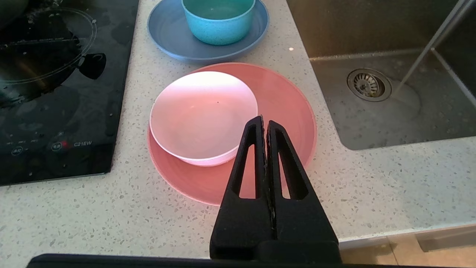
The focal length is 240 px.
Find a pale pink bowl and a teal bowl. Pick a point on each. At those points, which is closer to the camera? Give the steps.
Pale pink bowl: at (205, 105), depth ≈ 32.9 cm
Teal bowl: at (224, 29), depth ≈ 37.1 cm
Comparison: 32.9 < 37.1
Answer: pale pink bowl
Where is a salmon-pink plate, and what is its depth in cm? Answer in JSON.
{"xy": [200, 181], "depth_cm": 28.4}
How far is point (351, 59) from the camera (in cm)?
70.4
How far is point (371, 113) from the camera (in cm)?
60.3
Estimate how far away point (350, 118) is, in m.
0.596
